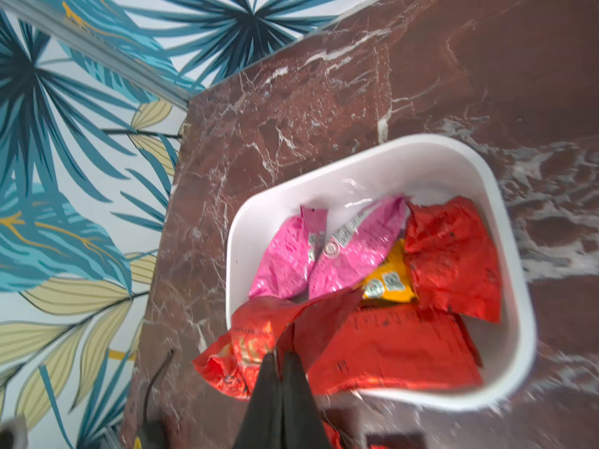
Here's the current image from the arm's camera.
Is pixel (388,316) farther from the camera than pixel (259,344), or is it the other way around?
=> Pixel (388,316)
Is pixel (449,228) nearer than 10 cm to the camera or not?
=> No
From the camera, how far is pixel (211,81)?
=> 54.3 cm
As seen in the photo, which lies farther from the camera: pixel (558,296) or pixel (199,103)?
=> Pixel (199,103)
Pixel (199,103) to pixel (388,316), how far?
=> 55.0 cm
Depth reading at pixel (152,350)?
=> 47.4 cm
